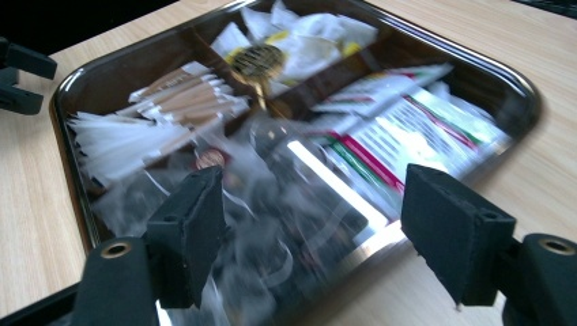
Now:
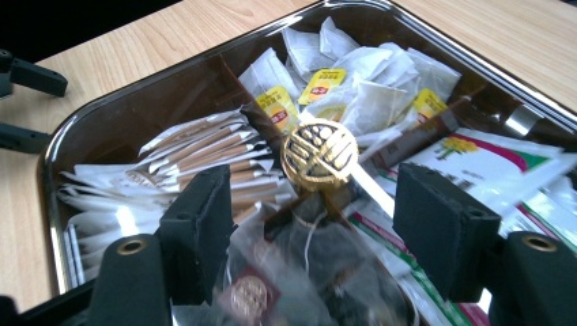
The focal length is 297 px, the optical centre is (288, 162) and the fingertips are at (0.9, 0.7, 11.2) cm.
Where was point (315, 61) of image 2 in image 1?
[267, 30]
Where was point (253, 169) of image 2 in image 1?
[217, 98]
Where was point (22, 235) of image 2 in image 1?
[31, 181]
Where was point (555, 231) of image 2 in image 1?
[432, 112]
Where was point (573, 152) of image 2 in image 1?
[448, 65]
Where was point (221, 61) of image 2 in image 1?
[193, 33]
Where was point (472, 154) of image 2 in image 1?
[383, 78]
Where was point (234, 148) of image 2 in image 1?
[204, 91]
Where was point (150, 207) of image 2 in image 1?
[138, 125]
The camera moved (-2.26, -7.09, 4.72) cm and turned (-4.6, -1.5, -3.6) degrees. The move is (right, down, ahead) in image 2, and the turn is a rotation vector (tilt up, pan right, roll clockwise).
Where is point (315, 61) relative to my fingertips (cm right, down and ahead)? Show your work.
Match in image 1: (267, 30)
Lens distortion: small
Without the rotation = (267, 30) rotated by (4.6, 1.5, 3.6) degrees = (284, 0)
Disparity in y = 0 - 61 = -61 px
Pixels from centre = 0 - 162 = -162 px
Depth = (focal length × move down - pixels from centre × move ahead) / disparity = (297 × (-7.09) - (-162) × 4.72) / (-61) = (-2105.73 - (-764.64)) / (-61) = -1341.09 / (-61) = 22.0 cm
Right of the camera = (x - centre x) × depth / focal length = (315 - 288) × 22.0 / 297 = 2.0 cm
Down from the camera = (y - centre y) × depth / focal length = (61 - 162) × 22.0 / 297 = -7.5 cm
From the fingertips = (right, down, depth) - fingertips = (2.0, -7.5, 22.0) - (0.9, 0.7, 11.2) = (1.1, -8.2, 10.8) cm
Between the fingers? no
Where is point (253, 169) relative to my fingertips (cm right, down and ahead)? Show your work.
Match in image 1: (217, 98)
Lens distortion: small
Without the rotation = (217, 98) rotated by (4.6, 1.5, 3.6) degrees = (229, 69)
Disparity in y = 69 - 169 = -100 px
Pixels from centre = 69 - 162 = -93 px
Depth = (focal length × move down - pixels from centre × move ahead) / disparity = (297 × (-7.09) - (-93) × 4.72) / (-100) = (-2105.73 - (-438.96)) / (-100) = -1666.77 / (-100) = 16.7 cm
Right of the camera = (x - centre x) × depth / focal length = (253 - 288) × 16.7 / 297 = -2.0 cm
Down from the camera = (y - centre y) × depth / focal length = (169 - 162) × 16.7 / 297 = 0.4 cm
From the fingertips = (right, down, depth) - fingertips = (-2.0, 0.4, 16.7) - (0.9, 0.7, 11.2) = (-2.9, -0.3, 5.5) cm
Between the fingers? no
